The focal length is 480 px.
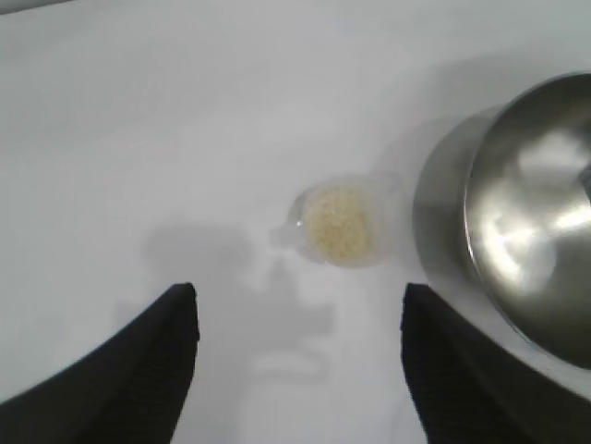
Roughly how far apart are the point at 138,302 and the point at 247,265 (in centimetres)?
9.2

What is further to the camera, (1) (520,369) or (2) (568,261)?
(2) (568,261)

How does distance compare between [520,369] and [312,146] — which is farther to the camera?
[312,146]

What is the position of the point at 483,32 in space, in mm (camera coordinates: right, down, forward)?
(168, -163, 443)

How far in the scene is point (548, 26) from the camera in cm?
44.7

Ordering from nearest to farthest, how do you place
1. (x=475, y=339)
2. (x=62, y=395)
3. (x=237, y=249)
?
(x=62, y=395), (x=475, y=339), (x=237, y=249)

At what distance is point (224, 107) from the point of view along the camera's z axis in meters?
0.42

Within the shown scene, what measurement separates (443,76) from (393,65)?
4.6 centimetres

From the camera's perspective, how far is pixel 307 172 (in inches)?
16.33

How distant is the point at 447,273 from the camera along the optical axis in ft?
1.34

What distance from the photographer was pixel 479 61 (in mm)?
439

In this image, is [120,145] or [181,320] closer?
[181,320]

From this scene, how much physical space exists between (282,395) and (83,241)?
0.20 metres

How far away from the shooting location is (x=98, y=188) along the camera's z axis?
40.2cm

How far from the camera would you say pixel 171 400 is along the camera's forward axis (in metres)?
0.10

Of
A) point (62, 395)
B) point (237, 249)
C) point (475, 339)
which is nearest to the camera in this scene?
point (62, 395)

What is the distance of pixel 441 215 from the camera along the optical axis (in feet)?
1.37

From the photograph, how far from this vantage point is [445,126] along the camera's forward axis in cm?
42.8

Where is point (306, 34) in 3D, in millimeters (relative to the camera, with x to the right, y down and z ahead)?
(4, -158, 434)

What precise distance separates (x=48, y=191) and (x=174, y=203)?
104mm

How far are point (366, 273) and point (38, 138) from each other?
30.0 cm

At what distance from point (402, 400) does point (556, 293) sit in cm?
15.7

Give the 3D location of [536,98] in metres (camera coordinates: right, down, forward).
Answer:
(0.172, -0.082, 0.353)
